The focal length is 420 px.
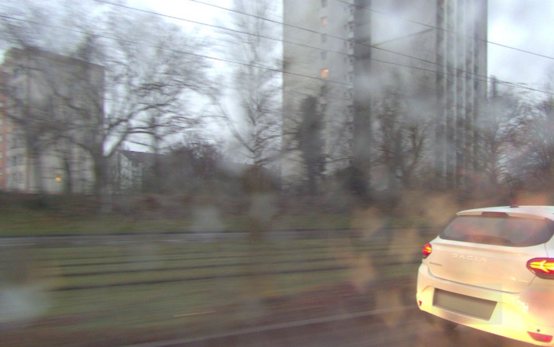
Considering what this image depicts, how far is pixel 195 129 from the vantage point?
3301cm

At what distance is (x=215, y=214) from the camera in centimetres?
2646

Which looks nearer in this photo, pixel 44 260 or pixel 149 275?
pixel 149 275

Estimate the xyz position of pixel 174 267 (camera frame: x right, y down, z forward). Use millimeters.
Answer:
(-2097, 1863, 8656)

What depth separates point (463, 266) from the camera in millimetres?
3461

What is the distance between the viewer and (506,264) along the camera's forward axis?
3363mm

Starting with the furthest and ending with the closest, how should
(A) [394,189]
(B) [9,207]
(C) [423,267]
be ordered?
(A) [394,189] > (B) [9,207] > (C) [423,267]

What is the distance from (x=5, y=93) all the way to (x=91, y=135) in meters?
11.7

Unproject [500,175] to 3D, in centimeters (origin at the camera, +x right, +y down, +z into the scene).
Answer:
(2144, 21, 3998)

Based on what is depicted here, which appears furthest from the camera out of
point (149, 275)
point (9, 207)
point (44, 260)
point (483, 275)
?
point (9, 207)

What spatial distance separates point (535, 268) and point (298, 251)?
9.00 meters

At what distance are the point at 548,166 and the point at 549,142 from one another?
4.50 feet

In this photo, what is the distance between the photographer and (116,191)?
86.4ft

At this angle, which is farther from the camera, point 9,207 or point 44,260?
point 9,207

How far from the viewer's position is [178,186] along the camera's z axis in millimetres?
30179

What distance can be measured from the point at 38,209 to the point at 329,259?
18798mm

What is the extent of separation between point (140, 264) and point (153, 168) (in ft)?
68.9

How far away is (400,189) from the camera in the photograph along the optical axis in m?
37.6

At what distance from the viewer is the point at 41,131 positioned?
23432 mm

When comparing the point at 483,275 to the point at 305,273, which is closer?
the point at 483,275

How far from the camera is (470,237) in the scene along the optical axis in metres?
3.53

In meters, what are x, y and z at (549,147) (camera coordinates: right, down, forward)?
(16.48, -1.53, 25.29)

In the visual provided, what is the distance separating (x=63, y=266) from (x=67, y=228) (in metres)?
13.2
